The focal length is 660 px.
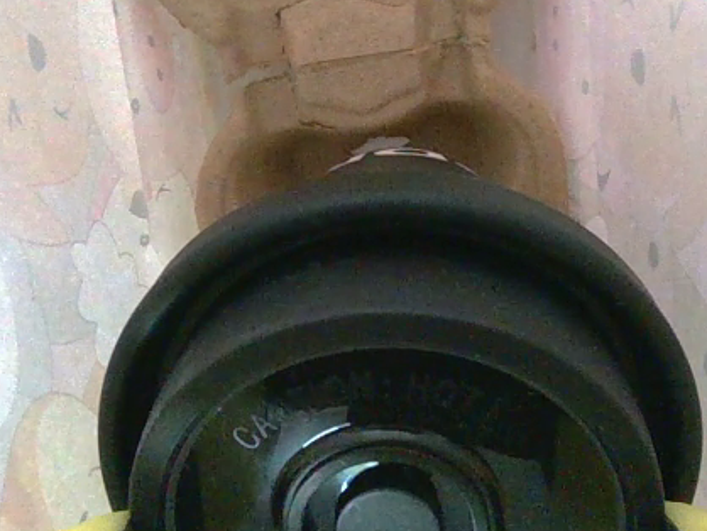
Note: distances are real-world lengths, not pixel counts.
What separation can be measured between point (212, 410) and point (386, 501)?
0.93 inches

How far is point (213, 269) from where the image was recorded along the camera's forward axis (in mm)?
85

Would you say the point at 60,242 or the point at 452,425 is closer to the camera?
the point at 452,425

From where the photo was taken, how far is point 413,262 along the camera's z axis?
0.260 ft

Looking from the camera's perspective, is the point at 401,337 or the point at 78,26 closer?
the point at 401,337

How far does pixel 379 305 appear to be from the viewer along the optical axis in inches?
2.82

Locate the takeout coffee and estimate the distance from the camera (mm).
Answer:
(396, 421), 77 mm

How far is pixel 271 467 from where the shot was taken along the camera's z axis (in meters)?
0.080

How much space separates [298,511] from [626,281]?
0.167 feet

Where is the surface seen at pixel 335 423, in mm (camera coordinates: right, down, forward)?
(-2, 19, 77)

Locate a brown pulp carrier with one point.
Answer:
(328, 66)

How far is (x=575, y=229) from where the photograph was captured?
0.085 metres

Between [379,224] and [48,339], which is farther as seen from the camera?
[48,339]

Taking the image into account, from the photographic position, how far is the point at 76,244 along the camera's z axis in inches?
5.71

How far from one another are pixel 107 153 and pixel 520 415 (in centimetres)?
12.5

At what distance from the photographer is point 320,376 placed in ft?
0.249

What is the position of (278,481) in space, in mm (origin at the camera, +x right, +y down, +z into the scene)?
(-9, 26, 80)

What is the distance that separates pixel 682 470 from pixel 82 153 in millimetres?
135

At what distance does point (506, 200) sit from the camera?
83 millimetres
